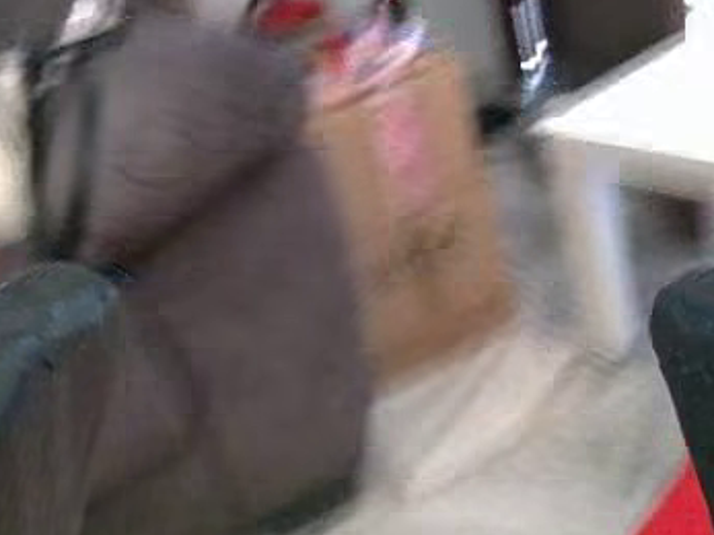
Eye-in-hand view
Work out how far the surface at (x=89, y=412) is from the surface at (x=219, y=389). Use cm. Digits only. 77.4
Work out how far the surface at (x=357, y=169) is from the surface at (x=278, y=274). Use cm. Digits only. 25.6
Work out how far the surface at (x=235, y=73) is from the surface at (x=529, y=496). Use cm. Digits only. 57.2
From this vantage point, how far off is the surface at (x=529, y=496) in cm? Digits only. 96.2
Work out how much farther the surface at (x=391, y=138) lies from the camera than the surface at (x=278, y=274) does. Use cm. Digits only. 21.5
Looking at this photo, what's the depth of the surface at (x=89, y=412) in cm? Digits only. 8.9
